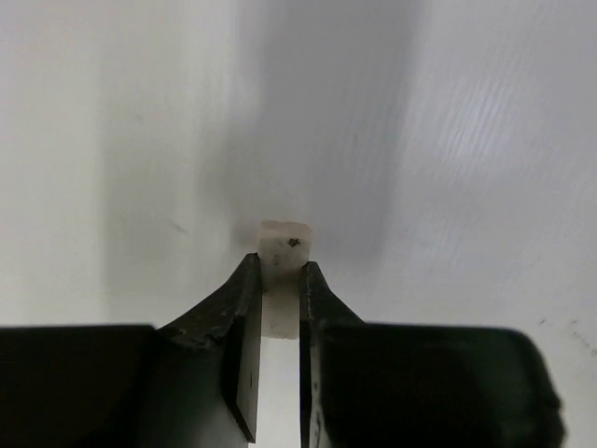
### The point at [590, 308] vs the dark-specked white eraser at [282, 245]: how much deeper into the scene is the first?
3.9 cm

